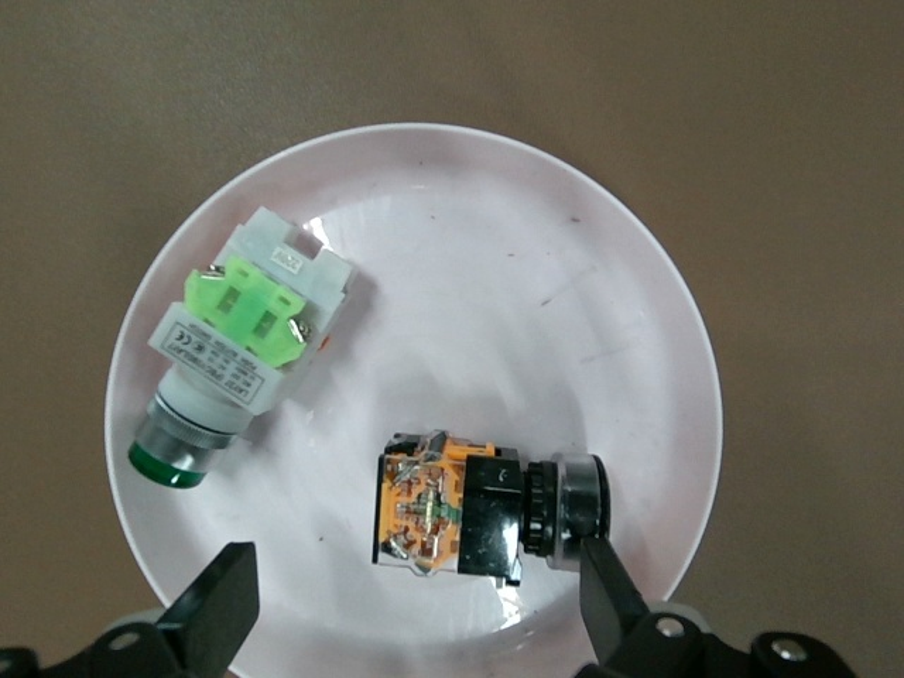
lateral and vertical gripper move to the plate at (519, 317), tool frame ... 0.03 meters right / 0.07 meters up
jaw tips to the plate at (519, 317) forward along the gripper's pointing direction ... 0.02 meters
